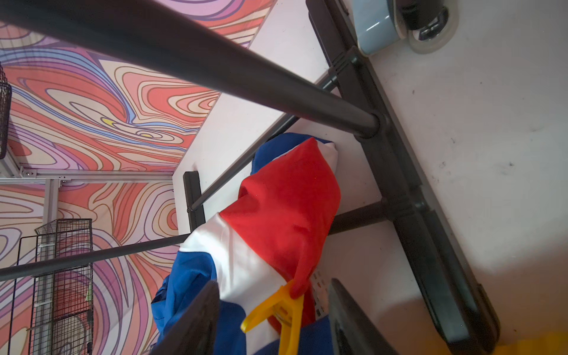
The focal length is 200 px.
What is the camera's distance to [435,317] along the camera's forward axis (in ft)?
0.539

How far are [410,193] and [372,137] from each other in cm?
6.2

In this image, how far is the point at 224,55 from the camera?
8.7cm

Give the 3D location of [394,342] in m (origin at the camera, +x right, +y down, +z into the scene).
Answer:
(0.132, 0.168, 0.217)

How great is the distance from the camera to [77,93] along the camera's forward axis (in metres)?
0.479

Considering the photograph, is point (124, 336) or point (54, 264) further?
point (124, 336)

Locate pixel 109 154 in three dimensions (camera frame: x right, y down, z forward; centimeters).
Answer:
(-58.3, -7.5, 70.1)

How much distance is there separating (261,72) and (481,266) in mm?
230

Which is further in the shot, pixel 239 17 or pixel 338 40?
pixel 239 17

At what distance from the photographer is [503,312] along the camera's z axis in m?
0.160

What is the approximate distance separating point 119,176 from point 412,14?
39.01 inches

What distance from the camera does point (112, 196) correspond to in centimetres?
78.3

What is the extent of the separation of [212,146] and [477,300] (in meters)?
0.570

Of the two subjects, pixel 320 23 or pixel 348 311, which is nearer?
pixel 348 311

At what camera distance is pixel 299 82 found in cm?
12.0

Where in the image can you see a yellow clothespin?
(284, 310)

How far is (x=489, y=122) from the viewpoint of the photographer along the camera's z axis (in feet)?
0.549

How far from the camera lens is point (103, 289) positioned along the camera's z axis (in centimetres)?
67.2
